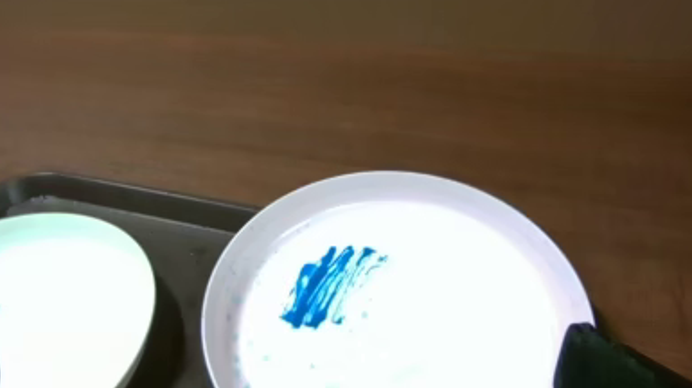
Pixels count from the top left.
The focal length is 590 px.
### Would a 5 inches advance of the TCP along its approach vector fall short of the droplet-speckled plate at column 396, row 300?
Yes

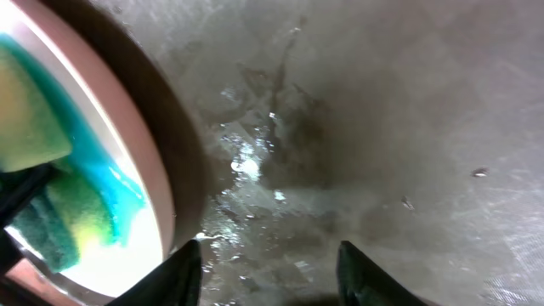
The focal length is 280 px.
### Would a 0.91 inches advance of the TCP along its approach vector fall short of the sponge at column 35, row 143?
Yes

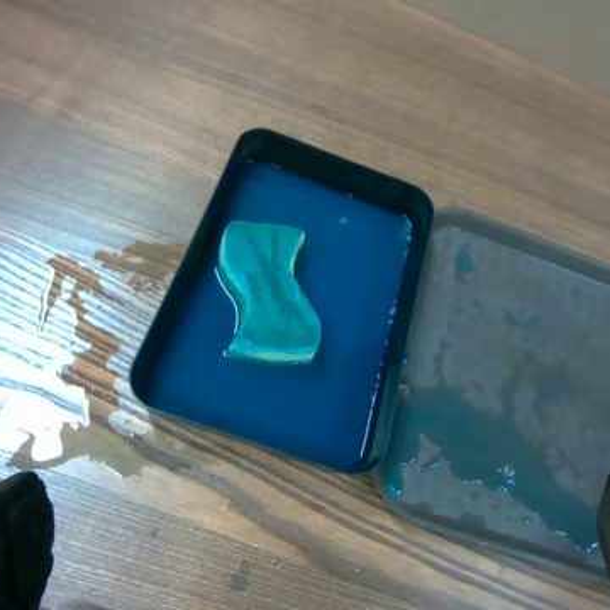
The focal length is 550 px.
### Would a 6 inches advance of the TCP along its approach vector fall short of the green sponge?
Yes

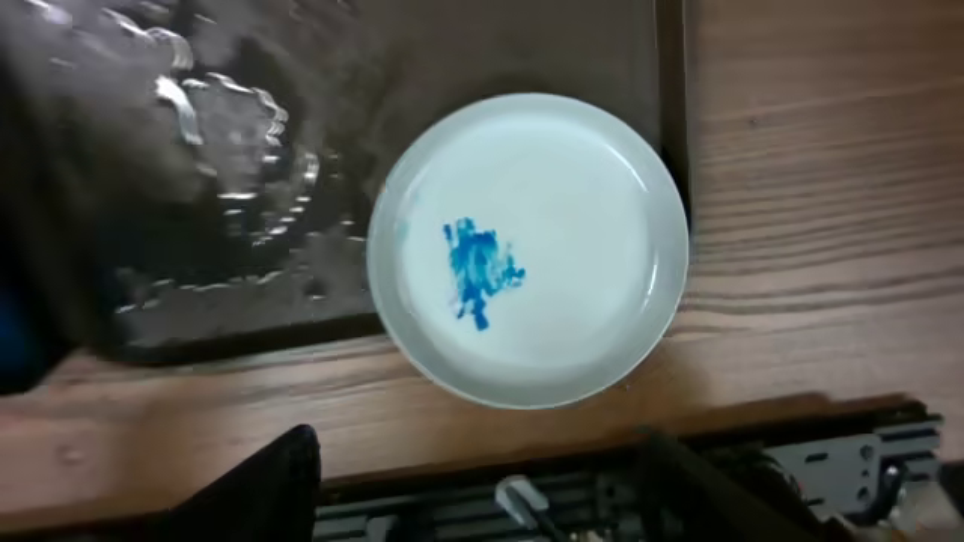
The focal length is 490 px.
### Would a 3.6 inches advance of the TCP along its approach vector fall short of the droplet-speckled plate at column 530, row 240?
Yes

